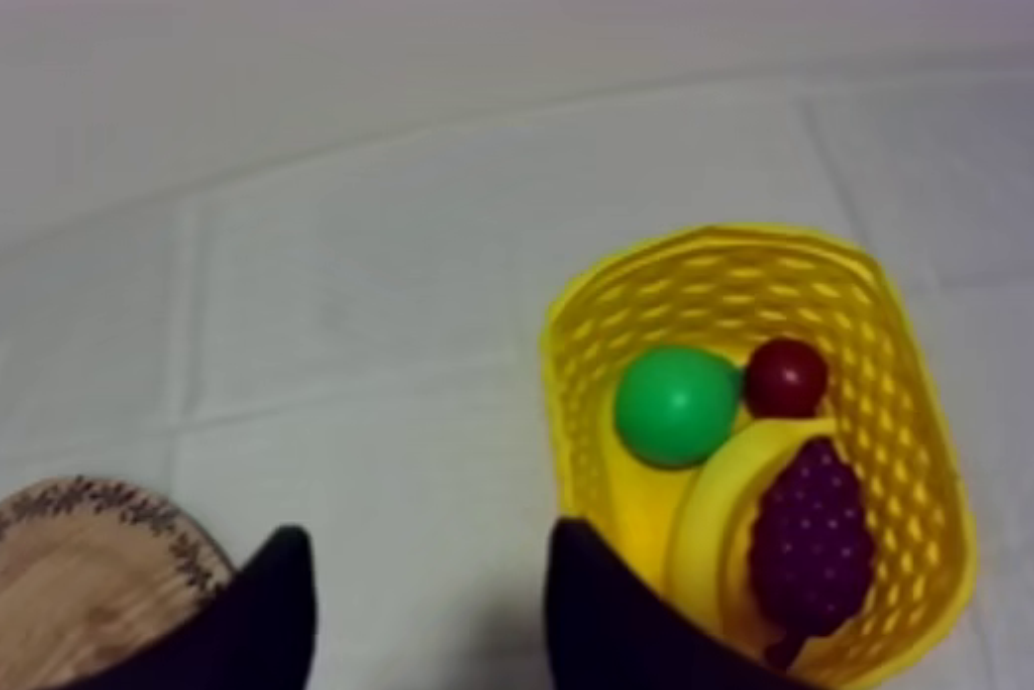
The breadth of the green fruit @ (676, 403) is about 2.4 inches.
